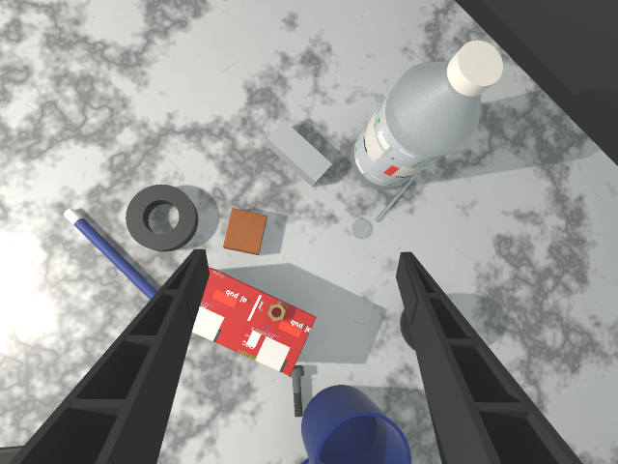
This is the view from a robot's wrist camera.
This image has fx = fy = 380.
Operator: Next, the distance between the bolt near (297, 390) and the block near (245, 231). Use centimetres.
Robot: 15.6 centimetres
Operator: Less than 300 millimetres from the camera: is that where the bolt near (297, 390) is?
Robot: no
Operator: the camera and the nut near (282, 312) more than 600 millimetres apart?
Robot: no
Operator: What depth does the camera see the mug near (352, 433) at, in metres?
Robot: 0.364 metres
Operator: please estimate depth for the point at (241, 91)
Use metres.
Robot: 0.398 metres
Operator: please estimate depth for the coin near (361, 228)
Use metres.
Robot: 0.394 metres
